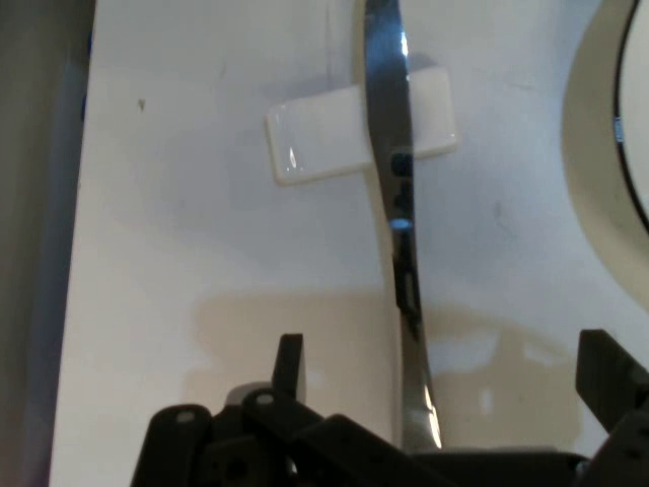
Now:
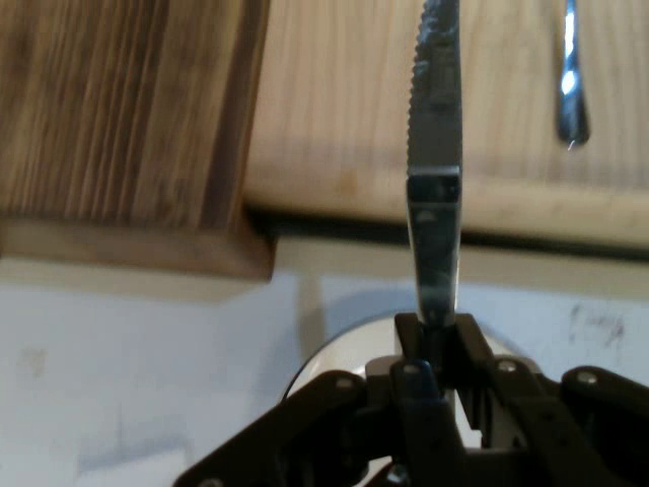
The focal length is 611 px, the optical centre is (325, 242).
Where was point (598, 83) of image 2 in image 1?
out of view
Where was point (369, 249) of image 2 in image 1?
out of view
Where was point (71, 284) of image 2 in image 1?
out of view
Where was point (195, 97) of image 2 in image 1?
out of view
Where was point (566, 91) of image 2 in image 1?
out of view
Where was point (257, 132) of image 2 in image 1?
out of view
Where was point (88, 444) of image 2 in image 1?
[274, 78]
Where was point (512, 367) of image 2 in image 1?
on the gripper
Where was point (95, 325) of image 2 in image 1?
out of view
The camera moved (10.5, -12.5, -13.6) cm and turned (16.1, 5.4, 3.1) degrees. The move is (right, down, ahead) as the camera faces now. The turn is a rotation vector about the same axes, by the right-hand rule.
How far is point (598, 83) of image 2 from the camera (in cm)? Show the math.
In image 1: out of view, so can't triangulate
Depth ≈ 41.8 cm
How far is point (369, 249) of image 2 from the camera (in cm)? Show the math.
In image 1: out of view, so can't triangulate
Depth ≈ 41.7 cm
